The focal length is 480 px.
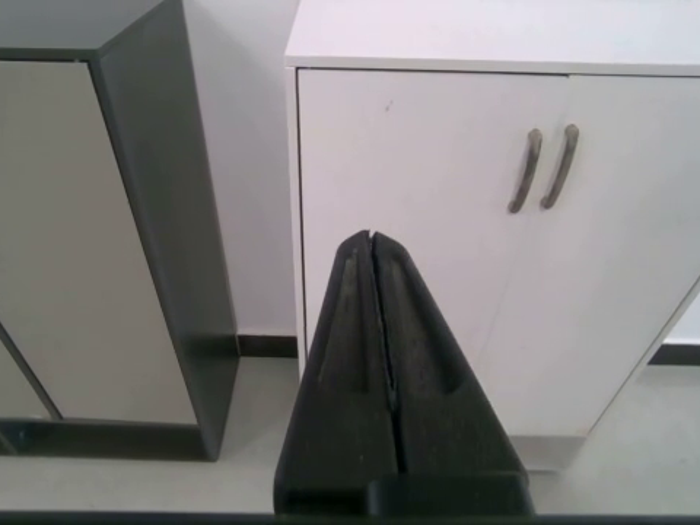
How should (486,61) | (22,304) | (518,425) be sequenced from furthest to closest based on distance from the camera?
(518,425) > (22,304) > (486,61)

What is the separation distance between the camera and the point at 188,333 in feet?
2.237

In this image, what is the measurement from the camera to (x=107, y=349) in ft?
2.141

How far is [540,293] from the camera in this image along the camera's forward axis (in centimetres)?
58.0

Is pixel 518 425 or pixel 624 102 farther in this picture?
pixel 518 425

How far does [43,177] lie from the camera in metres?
0.474

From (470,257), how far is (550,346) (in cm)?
19.7

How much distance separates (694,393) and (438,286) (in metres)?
0.804

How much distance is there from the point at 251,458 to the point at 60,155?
639 mm

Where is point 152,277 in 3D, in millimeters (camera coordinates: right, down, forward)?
(-234, 18, 563)

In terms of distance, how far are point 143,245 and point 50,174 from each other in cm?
11.4

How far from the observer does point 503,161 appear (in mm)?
466

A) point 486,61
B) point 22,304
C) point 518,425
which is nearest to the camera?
point 486,61

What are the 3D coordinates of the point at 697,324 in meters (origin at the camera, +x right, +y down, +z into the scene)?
(0.752, 0.135, 1.081)

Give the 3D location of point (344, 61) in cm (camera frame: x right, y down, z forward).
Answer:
(-0.5, -16.7, 40.6)

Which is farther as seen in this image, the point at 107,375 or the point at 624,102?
the point at 107,375

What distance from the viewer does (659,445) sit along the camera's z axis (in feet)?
3.127

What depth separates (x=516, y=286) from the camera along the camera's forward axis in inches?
22.50

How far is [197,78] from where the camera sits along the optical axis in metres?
0.673

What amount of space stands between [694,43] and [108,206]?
58.4 centimetres

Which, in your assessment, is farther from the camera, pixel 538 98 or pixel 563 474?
pixel 563 474

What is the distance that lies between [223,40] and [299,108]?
29.3 centimetres

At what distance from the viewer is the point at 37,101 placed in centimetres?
42.4
